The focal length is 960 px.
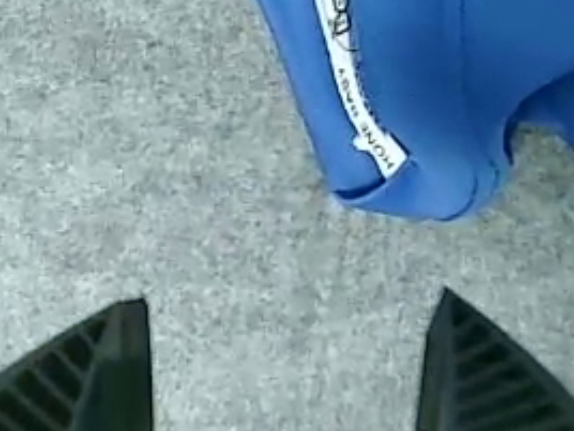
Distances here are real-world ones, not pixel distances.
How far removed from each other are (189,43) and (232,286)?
0.065m

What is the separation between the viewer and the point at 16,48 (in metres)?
0.251

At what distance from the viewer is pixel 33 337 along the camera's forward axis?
261mm

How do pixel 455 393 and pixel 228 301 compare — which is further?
pixel 228 301

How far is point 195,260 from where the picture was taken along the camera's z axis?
0.256 metres

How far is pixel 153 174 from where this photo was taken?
253 millimetres

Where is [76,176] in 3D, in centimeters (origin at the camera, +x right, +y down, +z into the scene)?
(-5.6, -1.0, 25.5)

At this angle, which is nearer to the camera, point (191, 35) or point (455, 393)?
point (455, 393)

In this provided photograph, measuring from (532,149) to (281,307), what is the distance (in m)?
0.075

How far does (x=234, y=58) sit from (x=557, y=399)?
0.515 feet

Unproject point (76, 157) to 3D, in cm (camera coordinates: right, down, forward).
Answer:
(-5.6, -1.5, 25.4)

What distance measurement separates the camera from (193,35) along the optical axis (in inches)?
9.78

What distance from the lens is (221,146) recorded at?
0.252 meters

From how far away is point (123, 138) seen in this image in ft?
0.829

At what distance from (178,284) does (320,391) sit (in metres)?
0.046

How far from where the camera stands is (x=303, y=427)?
0.260m

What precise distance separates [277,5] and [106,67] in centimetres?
5.3

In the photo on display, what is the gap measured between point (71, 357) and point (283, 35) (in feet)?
0.419

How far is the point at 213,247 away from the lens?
0.255 m

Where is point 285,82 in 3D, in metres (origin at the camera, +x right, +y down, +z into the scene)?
(0.000, -0.034, 0.249)
